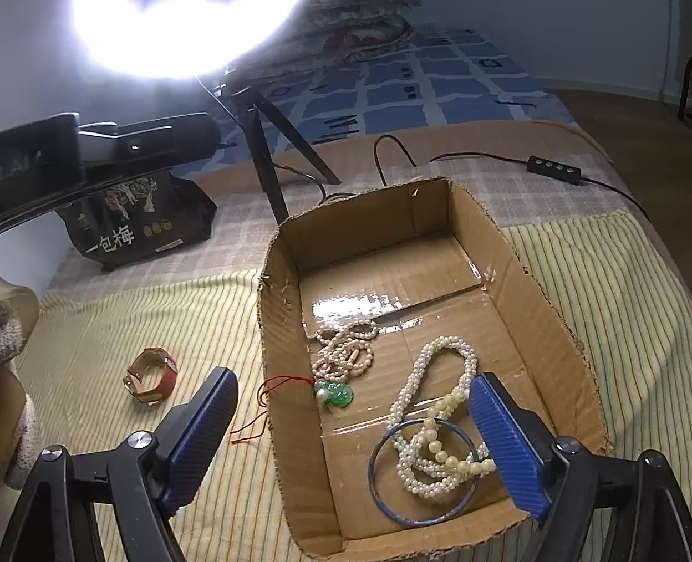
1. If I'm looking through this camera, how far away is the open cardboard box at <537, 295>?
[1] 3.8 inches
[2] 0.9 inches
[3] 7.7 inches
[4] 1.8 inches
3
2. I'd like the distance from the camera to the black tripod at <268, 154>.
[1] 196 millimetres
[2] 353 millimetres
2
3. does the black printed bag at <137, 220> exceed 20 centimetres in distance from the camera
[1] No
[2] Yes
2
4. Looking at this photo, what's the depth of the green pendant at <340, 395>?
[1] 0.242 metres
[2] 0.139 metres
1
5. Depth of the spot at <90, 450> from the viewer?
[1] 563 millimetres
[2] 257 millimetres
2
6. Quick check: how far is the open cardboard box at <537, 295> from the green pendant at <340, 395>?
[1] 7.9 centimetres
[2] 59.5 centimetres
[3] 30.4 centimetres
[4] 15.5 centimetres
4
